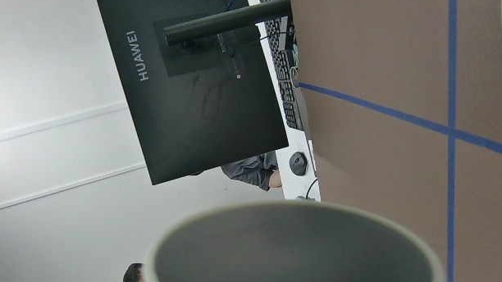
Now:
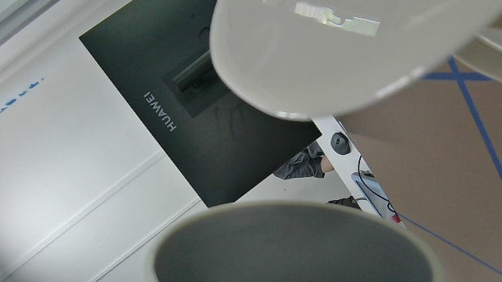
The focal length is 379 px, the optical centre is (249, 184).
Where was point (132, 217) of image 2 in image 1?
[62, 158]
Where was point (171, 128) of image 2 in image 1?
[143, 78]
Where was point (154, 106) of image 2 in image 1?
[133, 48]
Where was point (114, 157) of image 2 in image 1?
[66, 91]
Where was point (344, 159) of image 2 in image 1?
[295, 180]
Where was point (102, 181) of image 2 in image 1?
[43, 109]
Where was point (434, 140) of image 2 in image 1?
[398, 188]
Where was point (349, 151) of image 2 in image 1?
[303, 173]
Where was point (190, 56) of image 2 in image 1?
[190, 15]
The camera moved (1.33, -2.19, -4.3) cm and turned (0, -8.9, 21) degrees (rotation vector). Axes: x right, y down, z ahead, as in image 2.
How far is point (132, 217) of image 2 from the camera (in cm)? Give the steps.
In image 1: (62, 158)
Lens distortion: small
Corrected for the turn = (62, 158) rotated by (0, 8.9, -21) degrees = (132, 214)
Disparity in y = 214 − 217 = -3 px, too small to triangulate
Depth by eye ≈ 272.5 cm
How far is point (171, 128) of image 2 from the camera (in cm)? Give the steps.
In image 1: (143, 78)
Lens distortion: small
Corrected for the turn = (143, 78) rotated by (0, 8.9, -21) degrees = (174, 115)
Disparity in y = 115 − 128 = -13 px
Pixels from centre = 115 − 184 = -69 px
Depth = (focal length × move down − pixels from centre × move ahead) ÷ disparity = (379 × (-2.19) − (-69) × (-4.3)) ÷ (-13) = (-830.01 − 296.7) ÷ (-13) = -1126.71 ÷ (-13) = 86.7 cm
